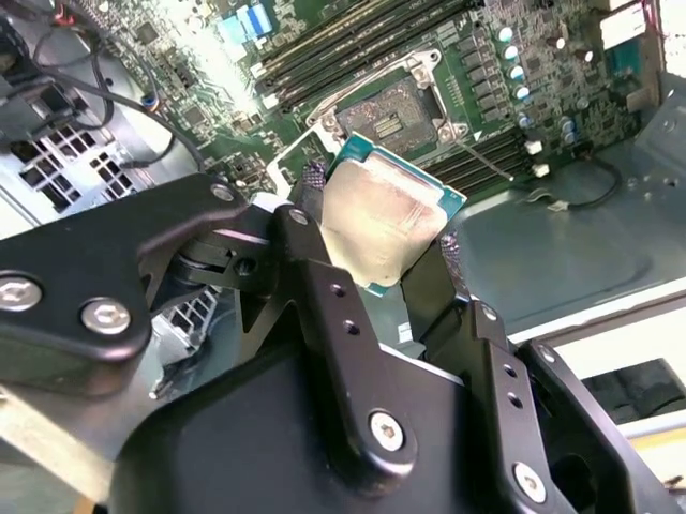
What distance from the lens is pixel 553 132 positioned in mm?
308

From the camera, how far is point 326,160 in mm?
325

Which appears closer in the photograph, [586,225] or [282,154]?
[586,225]

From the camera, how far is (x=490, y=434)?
0.07 m

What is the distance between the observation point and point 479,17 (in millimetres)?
267

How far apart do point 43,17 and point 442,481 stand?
336 millimetres

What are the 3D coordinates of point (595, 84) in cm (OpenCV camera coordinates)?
(17.4, -11.7, 28.8)

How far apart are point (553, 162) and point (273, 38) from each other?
0.22 m

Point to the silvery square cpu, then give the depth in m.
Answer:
(381,220), 0.144 m

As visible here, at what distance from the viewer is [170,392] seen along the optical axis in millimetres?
338

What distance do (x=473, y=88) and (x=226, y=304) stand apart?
0.28m

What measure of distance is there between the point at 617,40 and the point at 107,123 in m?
0.34

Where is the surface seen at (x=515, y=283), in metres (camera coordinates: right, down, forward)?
(0.108, 0.018, 0.264)

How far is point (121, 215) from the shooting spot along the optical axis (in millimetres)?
80

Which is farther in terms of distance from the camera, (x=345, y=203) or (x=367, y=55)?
(x=367, y=55)

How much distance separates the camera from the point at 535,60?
281mm

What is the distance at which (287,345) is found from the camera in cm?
7.8

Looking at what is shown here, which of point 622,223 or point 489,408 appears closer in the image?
point 489,408

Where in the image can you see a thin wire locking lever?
(487,162)
